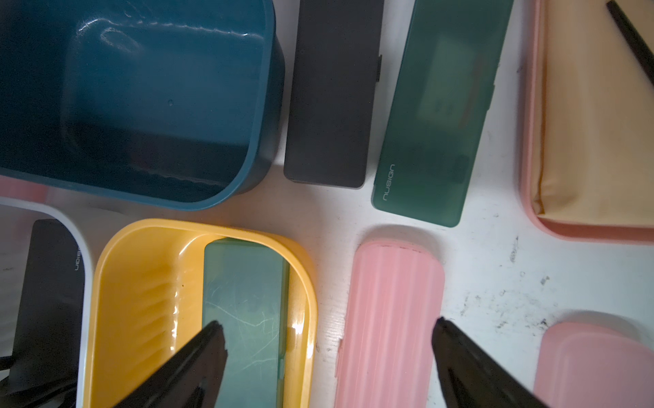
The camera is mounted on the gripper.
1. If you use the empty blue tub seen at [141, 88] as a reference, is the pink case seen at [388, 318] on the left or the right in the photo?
right
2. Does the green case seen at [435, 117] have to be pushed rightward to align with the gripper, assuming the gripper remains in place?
no
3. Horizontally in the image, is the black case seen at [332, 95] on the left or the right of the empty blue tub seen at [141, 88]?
right
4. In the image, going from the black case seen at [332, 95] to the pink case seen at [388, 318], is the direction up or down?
down
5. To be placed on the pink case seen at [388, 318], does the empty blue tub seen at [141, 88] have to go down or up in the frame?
down
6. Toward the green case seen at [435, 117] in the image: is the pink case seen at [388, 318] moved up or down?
up
